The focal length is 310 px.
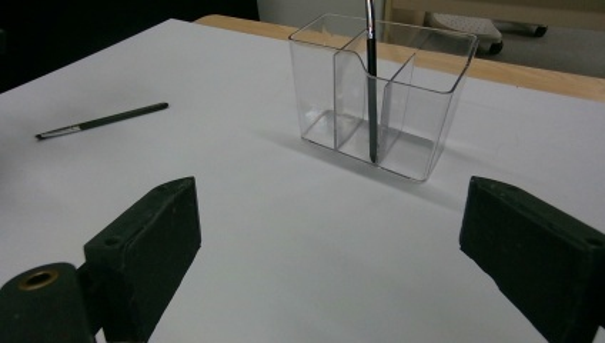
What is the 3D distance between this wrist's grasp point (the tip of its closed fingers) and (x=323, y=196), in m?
0.144

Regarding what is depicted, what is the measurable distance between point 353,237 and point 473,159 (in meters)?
0.135

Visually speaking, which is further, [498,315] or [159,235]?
[498,315]

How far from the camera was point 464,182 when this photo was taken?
25.3 centimetres

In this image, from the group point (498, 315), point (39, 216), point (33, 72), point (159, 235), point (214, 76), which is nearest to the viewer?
point (159, 235)

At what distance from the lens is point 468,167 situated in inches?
10.41

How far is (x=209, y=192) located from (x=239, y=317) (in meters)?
0.115

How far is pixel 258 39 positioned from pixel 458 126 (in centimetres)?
34.2

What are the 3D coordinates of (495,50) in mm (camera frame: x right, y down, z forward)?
(999, -624, 1576)

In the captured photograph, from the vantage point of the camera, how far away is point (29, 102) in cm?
41.2

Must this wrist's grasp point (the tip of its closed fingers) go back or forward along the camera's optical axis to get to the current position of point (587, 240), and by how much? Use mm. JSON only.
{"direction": "back", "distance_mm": 50}

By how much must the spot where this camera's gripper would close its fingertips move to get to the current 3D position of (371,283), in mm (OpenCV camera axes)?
(37, 64, 88)

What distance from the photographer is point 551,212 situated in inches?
2.93

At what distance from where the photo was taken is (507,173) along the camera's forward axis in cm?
25.6

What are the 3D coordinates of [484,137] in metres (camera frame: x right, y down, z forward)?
(0.172, -0.032, 0.288)

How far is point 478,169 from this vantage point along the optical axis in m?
0.262

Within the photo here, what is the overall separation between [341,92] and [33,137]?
14.06 inches

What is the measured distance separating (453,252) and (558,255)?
15.6cm

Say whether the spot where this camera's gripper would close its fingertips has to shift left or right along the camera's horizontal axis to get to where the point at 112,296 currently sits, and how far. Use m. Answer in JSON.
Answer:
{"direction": "left", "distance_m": 0.047}

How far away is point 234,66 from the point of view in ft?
1.439

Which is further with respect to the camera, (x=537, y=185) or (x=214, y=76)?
(x=214, y=76)

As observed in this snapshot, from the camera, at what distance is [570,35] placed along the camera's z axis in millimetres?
1644

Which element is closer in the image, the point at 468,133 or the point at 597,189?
the point at 597,189

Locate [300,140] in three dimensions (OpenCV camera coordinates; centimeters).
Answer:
(-0.1, -3.1, 30.9)

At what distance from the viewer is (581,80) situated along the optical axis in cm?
37.0

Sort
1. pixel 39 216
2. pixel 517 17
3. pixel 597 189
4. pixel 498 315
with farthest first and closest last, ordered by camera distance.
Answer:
pixel 517 17, pixel 39 216, pixel 597 189, pixel 498 315

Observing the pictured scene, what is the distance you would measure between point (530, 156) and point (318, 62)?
0.201m
